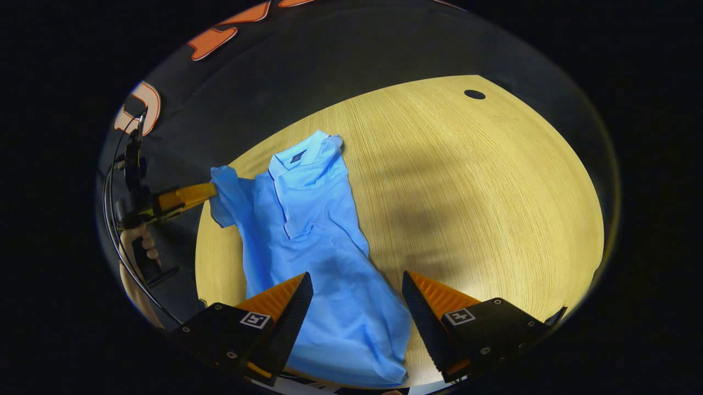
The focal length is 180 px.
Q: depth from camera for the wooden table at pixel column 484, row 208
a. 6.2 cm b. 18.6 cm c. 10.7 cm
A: b.
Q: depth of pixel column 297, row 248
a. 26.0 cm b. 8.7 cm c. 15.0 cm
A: a.
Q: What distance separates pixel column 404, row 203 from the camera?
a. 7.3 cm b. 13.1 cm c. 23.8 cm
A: c.
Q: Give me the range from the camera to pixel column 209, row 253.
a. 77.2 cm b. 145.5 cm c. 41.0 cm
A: c.
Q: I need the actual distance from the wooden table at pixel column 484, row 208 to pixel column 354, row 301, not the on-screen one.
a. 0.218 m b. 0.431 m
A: a.
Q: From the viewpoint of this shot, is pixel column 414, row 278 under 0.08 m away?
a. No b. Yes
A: a.
